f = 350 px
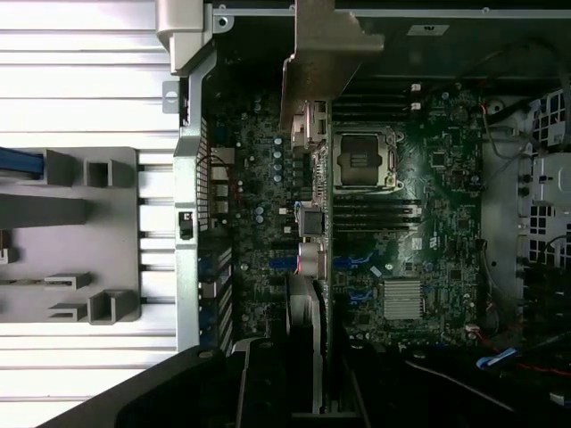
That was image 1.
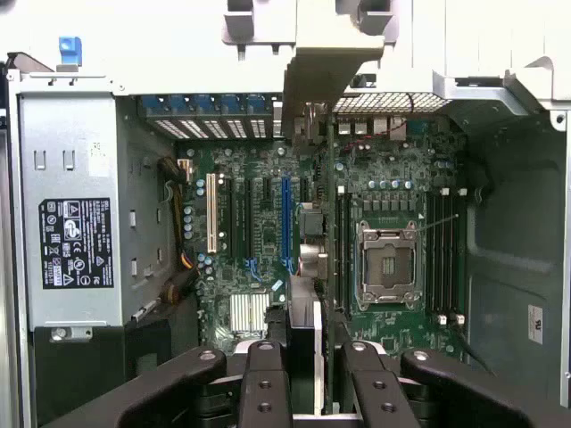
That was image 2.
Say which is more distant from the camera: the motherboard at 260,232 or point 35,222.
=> the motherboard at 260,232
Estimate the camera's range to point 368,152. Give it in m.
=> about 0.392 meters
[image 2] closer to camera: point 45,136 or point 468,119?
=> point 45,136
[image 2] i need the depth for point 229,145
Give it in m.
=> about 0.390 meters
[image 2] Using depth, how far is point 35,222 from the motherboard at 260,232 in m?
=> about 0.210 meters
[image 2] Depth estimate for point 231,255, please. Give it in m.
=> about 0.388 meters
